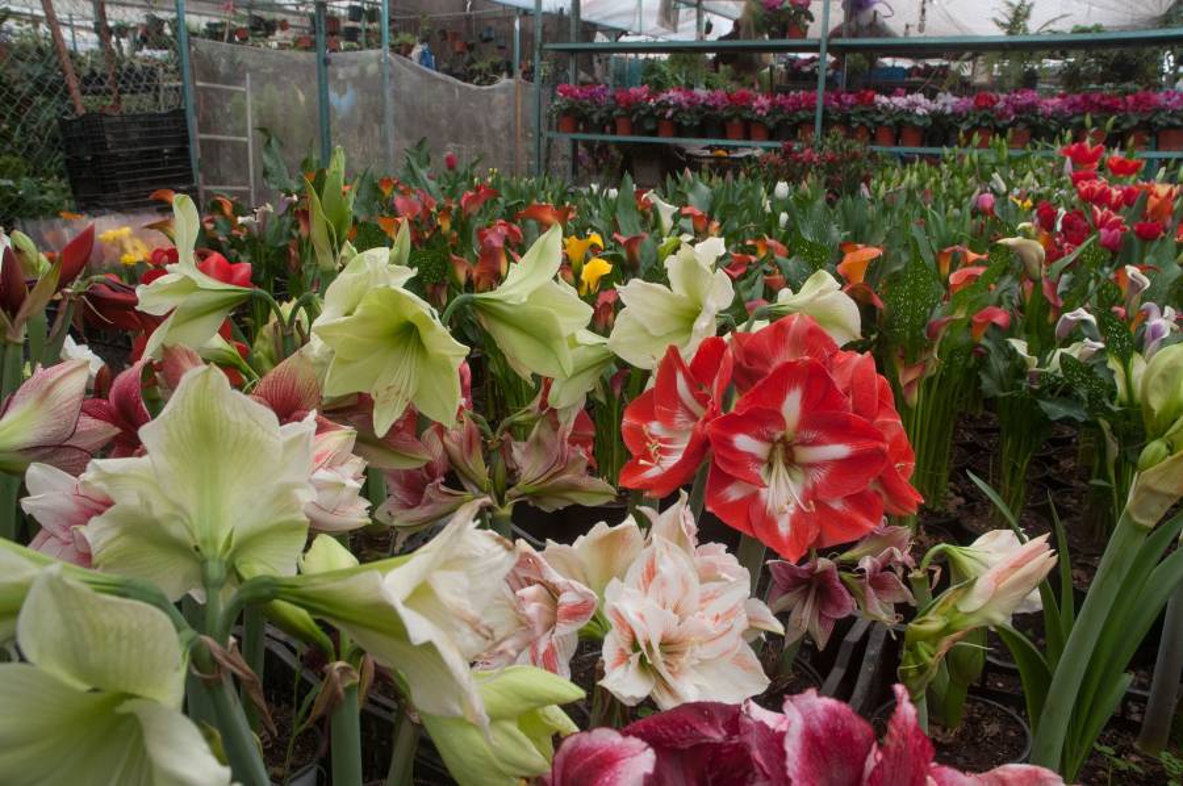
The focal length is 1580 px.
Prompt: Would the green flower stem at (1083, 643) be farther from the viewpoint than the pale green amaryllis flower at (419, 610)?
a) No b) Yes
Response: b)

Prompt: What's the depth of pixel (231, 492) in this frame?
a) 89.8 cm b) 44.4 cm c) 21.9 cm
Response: a)

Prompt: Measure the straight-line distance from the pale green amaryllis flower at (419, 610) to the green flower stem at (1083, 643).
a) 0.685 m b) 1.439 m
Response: a)

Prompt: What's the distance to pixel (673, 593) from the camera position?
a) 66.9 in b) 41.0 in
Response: b)

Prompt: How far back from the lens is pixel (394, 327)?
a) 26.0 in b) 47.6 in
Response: b)

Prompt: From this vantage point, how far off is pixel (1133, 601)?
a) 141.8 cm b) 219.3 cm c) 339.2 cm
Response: a)

